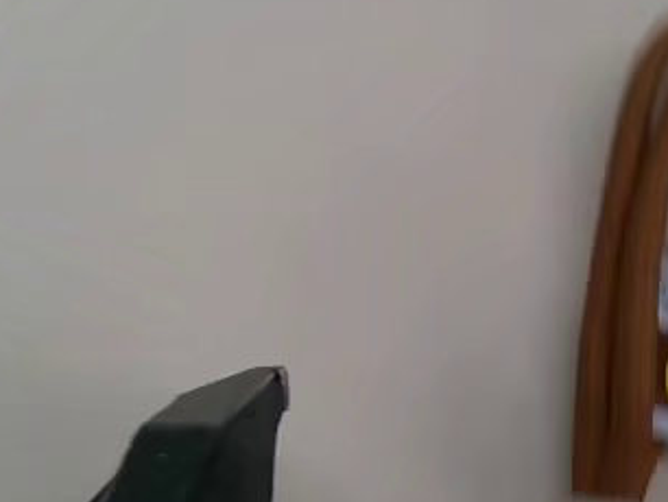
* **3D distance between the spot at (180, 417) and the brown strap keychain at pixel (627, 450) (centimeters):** 7.2
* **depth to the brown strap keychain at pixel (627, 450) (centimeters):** 12.1
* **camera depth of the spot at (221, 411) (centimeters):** 8.1
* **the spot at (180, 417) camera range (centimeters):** 7.9
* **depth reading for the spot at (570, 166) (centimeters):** 15.0
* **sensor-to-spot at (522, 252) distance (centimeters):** 14.6
